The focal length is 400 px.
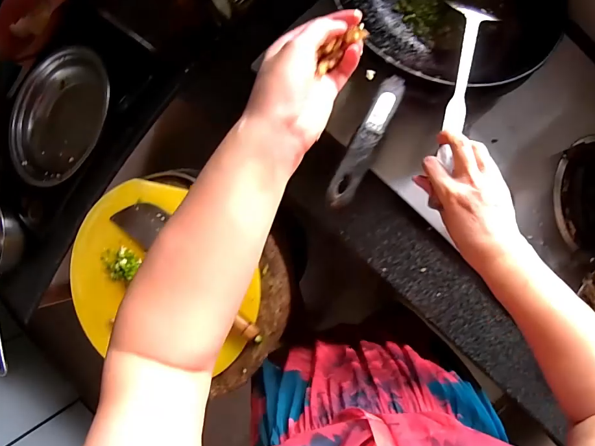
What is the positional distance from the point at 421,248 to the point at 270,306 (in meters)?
0.251

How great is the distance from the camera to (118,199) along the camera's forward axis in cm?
63.8

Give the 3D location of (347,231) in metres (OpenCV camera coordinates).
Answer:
(0.075, 0.012, 0.594)

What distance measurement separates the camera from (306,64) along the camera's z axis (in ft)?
0.903

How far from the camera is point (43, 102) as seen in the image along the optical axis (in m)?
0.565

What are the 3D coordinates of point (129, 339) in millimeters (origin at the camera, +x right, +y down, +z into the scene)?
(-130, 86, 277)

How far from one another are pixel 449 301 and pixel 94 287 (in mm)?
601

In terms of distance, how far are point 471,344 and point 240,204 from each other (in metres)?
0.461

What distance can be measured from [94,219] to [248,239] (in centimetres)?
46.8

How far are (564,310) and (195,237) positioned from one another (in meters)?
0.317

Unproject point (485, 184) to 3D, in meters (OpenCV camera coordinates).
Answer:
(0.177, -0.039, 0.350)

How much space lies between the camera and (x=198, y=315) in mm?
286

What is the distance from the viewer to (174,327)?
11.04 inches

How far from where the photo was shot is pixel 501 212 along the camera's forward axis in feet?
1.147

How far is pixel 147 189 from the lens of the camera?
0.636m

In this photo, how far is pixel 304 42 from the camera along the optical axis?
27.4 cm

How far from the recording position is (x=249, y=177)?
28.1 centimetres
